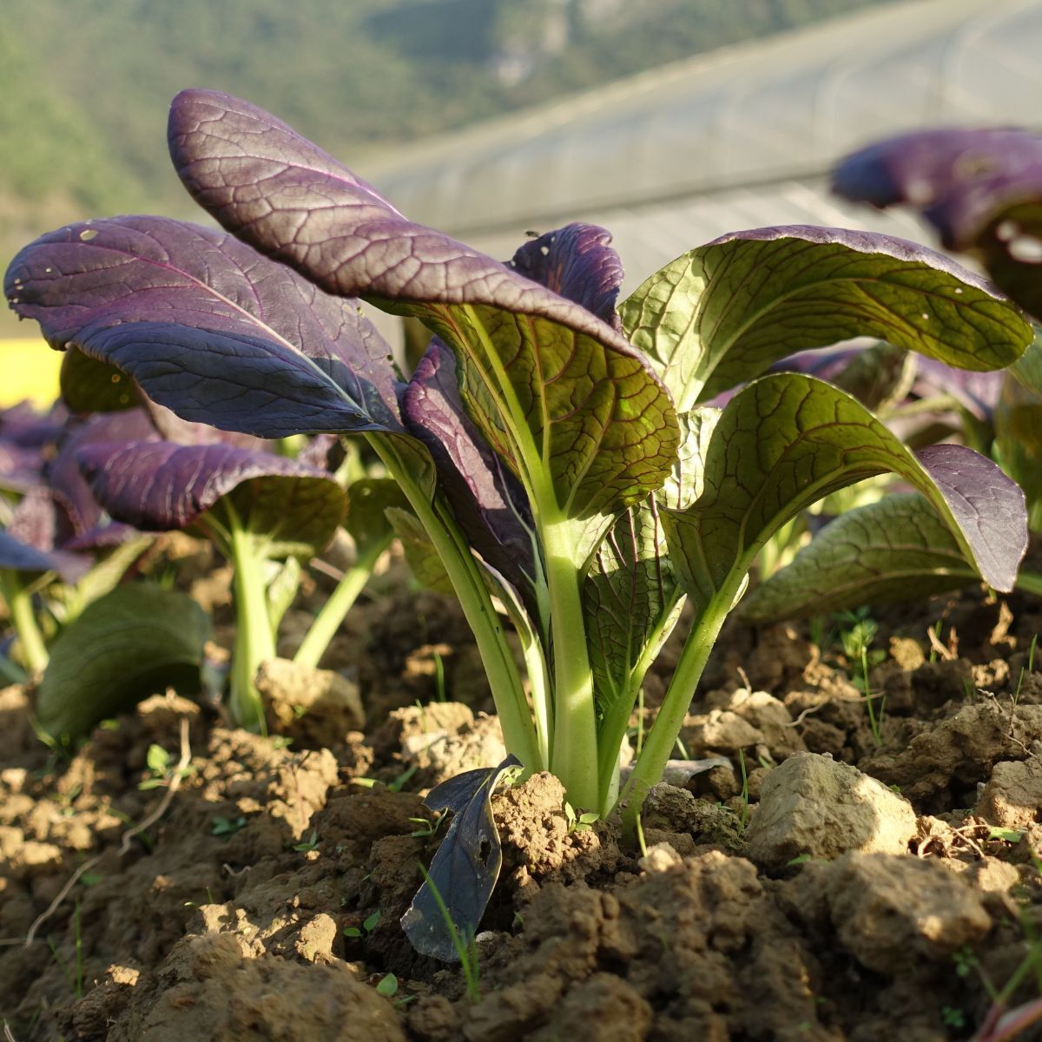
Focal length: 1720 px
How long is the thick leaf stalk located at (249, 629) physically? Round it. -> 0.06 metres
How long is the seedling in soil located at (537, 405) physically? Round it. -> 0.21 metres
How long is the pale green stem located at (473, 611) physically? Round it. -> 0.07 metres
